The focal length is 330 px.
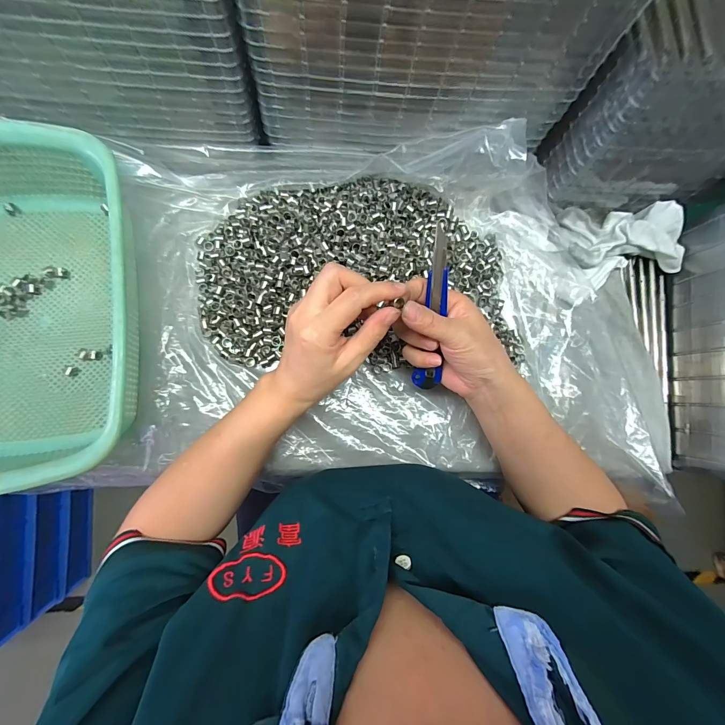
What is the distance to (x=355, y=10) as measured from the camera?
0.734ft

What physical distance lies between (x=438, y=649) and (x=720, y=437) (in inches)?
14.06

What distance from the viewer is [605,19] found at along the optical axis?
23.8 centimetres

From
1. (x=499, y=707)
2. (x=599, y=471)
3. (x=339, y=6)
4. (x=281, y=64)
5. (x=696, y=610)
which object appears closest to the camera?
(x=499, y=707)

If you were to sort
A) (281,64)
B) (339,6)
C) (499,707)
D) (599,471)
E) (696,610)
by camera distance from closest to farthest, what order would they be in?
1. (499,707)
2. (696,610)
3. (339,6)
4. (281,64)
5. (599,471)

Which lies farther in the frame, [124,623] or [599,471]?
[599,471]

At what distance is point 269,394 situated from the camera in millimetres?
282

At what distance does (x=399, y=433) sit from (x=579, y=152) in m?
0.325

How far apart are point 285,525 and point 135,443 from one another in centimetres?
18.8

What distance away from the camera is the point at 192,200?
36.6cm

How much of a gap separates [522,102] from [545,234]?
13.9cm

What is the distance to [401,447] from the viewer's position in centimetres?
35.6

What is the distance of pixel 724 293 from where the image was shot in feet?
1.134

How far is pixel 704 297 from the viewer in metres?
0.363

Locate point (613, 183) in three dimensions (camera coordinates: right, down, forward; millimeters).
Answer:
(257, -184, 342)

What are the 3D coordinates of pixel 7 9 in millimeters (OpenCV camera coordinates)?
(-229, -228, 216)

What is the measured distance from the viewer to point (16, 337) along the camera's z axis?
32.8 cm

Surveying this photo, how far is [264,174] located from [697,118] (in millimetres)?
398

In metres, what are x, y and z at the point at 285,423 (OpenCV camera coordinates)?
(-0.066, 0.052, 0.284)

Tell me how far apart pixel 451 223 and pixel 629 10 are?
0.640 ft

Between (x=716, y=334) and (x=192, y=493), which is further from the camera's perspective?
(x=716, y=334)

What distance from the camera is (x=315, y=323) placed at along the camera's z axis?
0.767 ft

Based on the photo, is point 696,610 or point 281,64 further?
point 281,64
